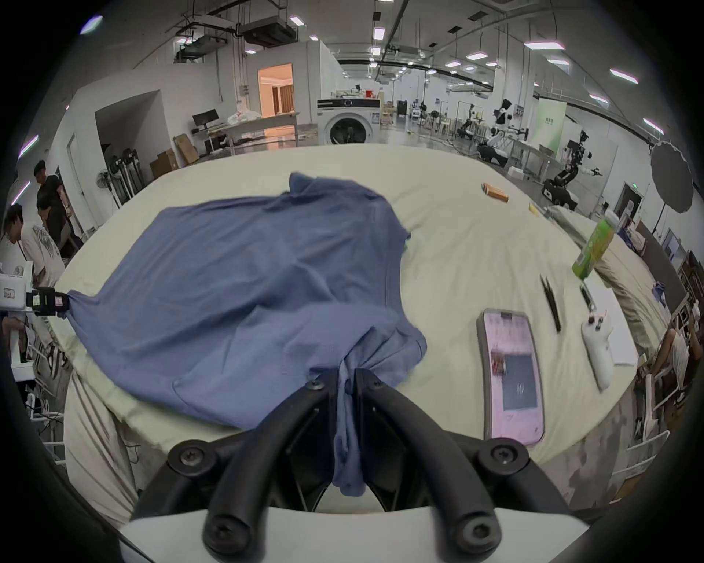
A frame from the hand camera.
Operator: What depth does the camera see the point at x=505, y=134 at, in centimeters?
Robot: Approximately 289 cm
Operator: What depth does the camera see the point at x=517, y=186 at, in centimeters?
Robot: Approximately 253 cm
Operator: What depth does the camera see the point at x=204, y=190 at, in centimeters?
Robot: Approximately 55 cm
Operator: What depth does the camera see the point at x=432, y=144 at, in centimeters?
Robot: Approximately 405 cm
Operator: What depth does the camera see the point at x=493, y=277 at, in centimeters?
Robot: Approximately 28 cm
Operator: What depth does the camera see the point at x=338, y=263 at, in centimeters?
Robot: Approximately 29 cm
